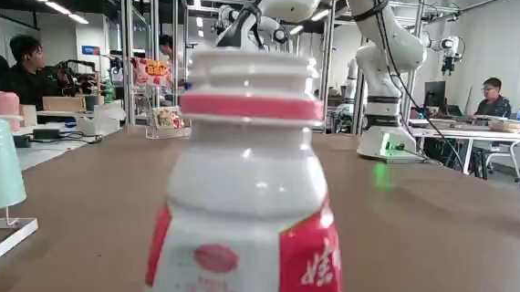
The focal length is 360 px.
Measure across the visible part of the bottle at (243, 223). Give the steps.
True span ≈ 4.8 cm
Opposite edges: (156, 220), (336, 228)
Span in pixels = √((336 − 156)² + (228 − 220)²) = 180 px
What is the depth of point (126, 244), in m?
0.456
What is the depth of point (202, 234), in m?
0.085
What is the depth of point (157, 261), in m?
0.090
